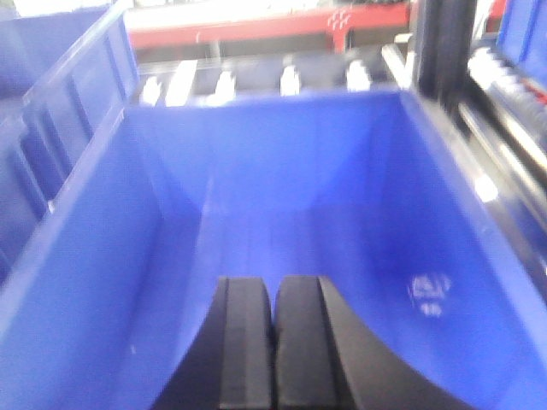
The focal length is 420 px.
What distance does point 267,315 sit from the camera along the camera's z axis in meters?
0.10

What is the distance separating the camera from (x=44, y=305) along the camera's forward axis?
31.7cm

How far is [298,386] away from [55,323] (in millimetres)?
309

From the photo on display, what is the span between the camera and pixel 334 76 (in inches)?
39.39

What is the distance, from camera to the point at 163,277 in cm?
50.9

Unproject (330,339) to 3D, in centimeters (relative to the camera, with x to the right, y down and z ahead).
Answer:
(1.2, 3.1, 9.0)

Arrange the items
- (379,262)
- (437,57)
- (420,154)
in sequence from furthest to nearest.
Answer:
(437,57) → (379,262) → (420,154)

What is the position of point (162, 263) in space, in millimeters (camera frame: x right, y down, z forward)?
(-136, 89, 526)

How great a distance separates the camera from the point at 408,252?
474 millimetres

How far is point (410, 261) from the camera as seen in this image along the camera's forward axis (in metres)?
0.47

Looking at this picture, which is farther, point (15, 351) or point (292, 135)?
point (292, 135)

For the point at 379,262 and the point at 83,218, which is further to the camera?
the point at 379,262

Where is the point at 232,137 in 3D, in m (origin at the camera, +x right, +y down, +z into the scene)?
(-0.049, -0.066, 0.520)

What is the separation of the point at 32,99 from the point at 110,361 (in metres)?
0.35

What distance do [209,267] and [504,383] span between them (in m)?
0.33

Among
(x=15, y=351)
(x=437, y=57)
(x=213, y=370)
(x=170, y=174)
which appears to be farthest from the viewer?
(x=437, y=57)

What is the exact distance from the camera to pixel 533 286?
0.27m

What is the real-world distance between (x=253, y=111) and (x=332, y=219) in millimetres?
177

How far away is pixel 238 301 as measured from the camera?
10.2 cm

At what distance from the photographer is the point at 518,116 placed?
0.72m

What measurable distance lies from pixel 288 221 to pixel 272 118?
14.3 centimetres

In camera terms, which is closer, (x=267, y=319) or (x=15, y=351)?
(x=267, y=319)

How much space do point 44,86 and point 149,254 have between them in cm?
27.6
